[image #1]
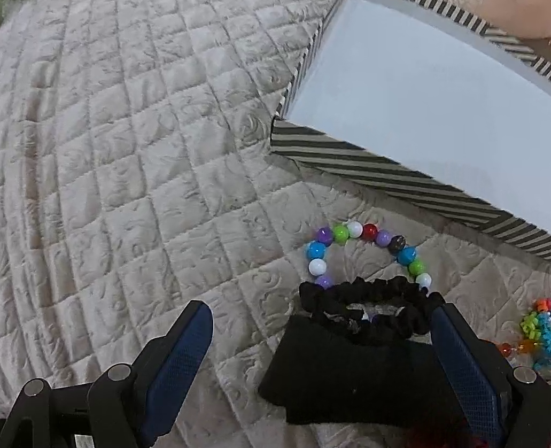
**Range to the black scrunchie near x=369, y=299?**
The camera is separated from the black scrunchie near x=369, y=299 by 16.5 centimeters.

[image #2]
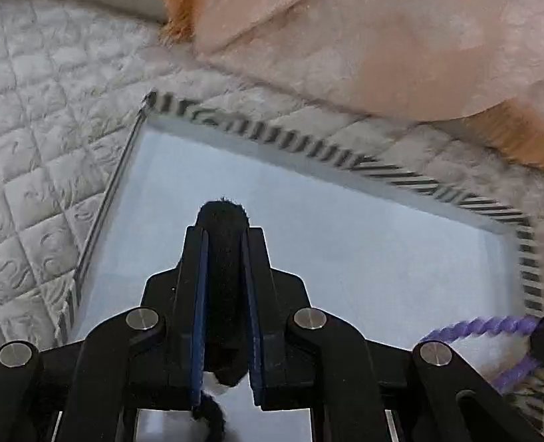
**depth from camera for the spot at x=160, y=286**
By my estimate, the spot at x=160, y=286 is 9.9 centimeters from the camera.

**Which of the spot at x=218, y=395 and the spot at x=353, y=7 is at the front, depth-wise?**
In this photo, of the spot at x=218, y=395 and the spot at x=353, y=7, the one closer to the camera is the spot at x=218, y=395.

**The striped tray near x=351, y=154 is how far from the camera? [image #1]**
The camera is separated from the striped tray near x=351, y=154 by 17.3 centimeters.

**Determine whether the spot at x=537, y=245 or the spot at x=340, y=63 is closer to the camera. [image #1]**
Depth-wise, of the spot at x=537, y=245 and the spot at x=340, y=63, the nearer is the spot at x=537, y=245.

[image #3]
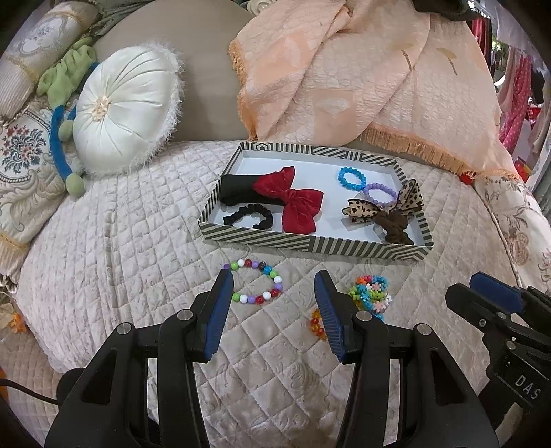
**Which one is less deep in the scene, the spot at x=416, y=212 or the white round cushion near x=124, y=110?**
Between the spot at x=416, y=212 and the white round cushion near x=124, y=110, the one more in the foreground is the spot at x=416, y=212.

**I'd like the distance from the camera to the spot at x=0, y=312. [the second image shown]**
The distance from the camera to the spot at x=0, y=312 is 19.1 centimeters.

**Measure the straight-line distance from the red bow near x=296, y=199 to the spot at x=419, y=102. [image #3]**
Going straight from the red bow near x=296, y=199 to the spot at x=419, y=102 covers 40.1 centimeters.

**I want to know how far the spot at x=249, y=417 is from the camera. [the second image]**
The depth of the spot at x=249, y=417 is 21.4 centimeters.

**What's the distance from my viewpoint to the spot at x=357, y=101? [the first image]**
From where the picture was taken, the spot at x=357, y=101 is about 22.3 centimeters away.

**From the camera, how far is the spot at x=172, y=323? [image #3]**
The spot at x=172, y=323 appears at a camera distance of 7.0 centimeters.

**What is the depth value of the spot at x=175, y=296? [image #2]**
The spot at x=175, y=296 lies at roughly 9.3 centimeters from the camera.

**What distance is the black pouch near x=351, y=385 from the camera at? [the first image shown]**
The estimated depth of the black pouch near x=351, y=385 from the camera is 13.1 centimeters.

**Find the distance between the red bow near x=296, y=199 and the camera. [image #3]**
From the lens, the red bow near x=296, y=199 is about 30.5 centimeters away.

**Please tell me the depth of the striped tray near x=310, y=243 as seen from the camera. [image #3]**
From where the picture was taken, the striped tray near x=310, y=243 is about 26.1 centimeters away.

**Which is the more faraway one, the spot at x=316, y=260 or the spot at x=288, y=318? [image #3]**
Seen from the camera, of the spot at x=316, y=260 and the spot at x=288, y=318 the further one is the spot at x=316, y=260.

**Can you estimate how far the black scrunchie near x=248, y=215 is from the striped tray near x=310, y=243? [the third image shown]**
Taking depth into account, the striped tray near x=310, y=243 and the black scrunchie near x=248, y=215 are 11.1 centimeters apart.

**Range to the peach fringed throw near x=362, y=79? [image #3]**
From where the picture was taken, the peach fringed throw near x=362, y=79 is about 35.7 centimeters away.

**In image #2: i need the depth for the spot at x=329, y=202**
The spot at x=329, y=202 sits 29.1 centimeters from the camera.

